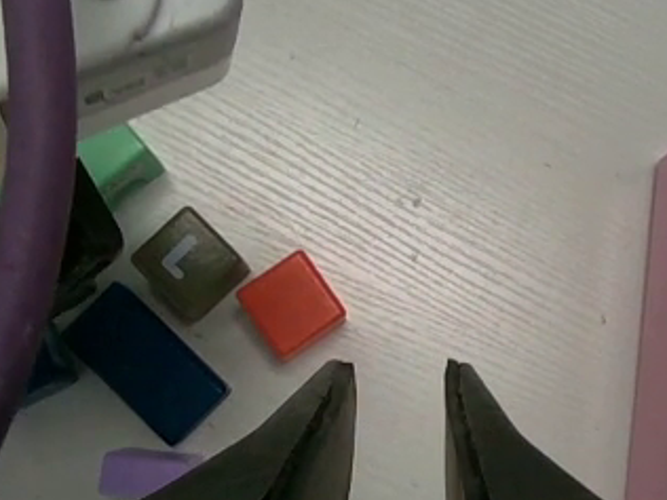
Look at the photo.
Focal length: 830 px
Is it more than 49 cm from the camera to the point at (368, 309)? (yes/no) No
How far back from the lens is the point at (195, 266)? About 30.8 cm
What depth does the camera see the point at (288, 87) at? About 35.0 cm
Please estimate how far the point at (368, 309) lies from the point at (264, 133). About 8.3 cm
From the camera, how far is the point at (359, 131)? About 34.6 cm
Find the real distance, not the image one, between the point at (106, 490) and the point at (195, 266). About 8.4 cm
